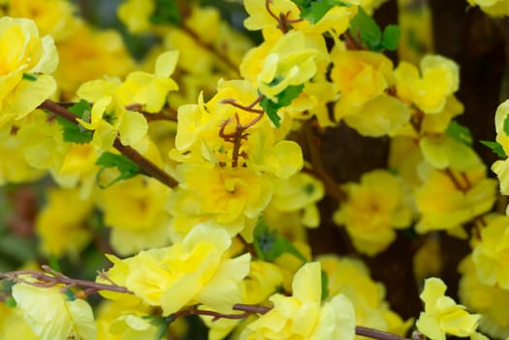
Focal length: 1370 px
camera range to the thin twig at (118, 147): 17 inches.
z offset the small green leaflet at (272, 244) from the yellow flower at (185, 272): 3 inches.
farther target (the surface at (264, 255), the surface at (202, 37)): The surface at (202, 37).
distance from the yellow flower at (185, 272) to the thin twig at (118, 147): 2 inches.
the surface at (72, 130) distance from viewpoint: 17 inches.
viewer distance to the surface at (71, 85): 23 inches.
